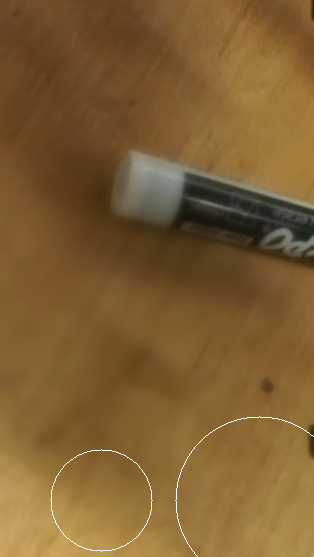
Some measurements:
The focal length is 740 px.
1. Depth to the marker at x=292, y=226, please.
8.3 inches
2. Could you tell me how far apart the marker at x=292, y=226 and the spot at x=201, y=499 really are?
3.3 inches
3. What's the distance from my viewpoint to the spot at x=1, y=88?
8.2 inches
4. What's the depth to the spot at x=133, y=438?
8.2 inches
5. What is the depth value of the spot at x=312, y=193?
9.3 inches
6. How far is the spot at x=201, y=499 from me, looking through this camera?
8.4 inches
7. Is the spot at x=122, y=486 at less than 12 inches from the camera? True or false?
true
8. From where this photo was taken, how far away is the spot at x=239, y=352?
8.8 inches
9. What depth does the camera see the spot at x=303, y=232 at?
8.3 inches
